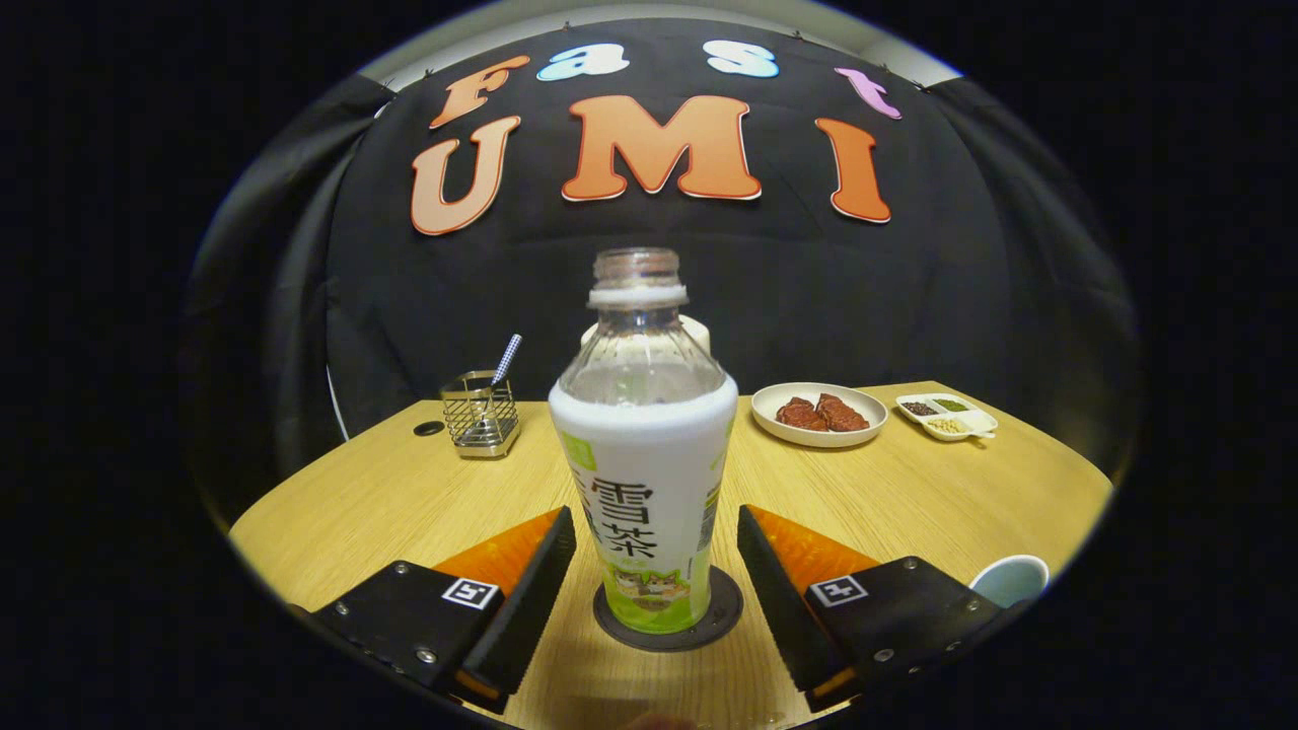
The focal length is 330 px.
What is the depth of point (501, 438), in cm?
35.6
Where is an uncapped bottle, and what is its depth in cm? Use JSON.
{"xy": [645, 446], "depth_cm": 8.3}
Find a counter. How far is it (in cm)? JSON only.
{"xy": [914, 497], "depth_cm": 22.9}
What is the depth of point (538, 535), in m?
0.119
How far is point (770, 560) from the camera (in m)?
0.099
